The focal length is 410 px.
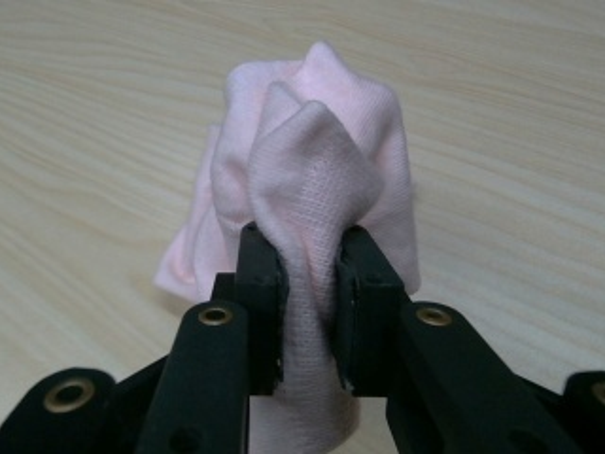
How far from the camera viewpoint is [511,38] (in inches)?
9.64

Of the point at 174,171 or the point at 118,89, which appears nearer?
the point at 174,171

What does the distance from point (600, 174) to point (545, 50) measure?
0.08 metres

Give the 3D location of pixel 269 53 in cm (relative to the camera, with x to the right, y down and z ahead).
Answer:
(-2.1, -11.0, 26.0)

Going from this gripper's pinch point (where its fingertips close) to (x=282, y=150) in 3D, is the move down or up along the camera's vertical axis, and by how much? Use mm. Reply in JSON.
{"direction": "up", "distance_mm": 25}

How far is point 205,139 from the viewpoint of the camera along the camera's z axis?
0.23 m

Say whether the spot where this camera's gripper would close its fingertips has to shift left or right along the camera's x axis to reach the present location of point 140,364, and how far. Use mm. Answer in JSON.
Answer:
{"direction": "left", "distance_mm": 68}

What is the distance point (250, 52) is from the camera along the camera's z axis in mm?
262

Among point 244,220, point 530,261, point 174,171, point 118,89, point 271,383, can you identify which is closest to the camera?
point 271,383

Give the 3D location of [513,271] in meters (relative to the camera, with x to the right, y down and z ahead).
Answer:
(0.087, 0.019, 0.179)

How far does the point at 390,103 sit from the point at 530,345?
0.12 meters

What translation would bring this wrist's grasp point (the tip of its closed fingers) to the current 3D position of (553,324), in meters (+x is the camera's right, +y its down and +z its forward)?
(0.098, 0.029, 0.055)

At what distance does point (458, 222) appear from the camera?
192 millimetres

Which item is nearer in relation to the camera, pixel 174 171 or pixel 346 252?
pixel 346 252

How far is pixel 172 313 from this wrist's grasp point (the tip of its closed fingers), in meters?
0.10

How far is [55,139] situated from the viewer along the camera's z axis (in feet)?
0.80

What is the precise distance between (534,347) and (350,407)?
0.10m

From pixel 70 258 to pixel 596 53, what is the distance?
297mm

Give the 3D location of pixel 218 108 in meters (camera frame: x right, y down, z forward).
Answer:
(-0.050, -0.070, 0.241)

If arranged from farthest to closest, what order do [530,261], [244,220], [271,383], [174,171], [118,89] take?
[118,89] > [174,171] > [530,261] > [244,220] > [271,383]

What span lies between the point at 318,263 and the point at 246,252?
1.6 centimetres

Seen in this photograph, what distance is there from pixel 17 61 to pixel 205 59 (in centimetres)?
15.1

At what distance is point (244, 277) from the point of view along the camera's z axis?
78 mm

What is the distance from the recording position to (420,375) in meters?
0.06

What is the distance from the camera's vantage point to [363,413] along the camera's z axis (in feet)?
0.51

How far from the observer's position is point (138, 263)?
19.6 cm

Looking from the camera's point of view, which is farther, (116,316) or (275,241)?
(116,316)
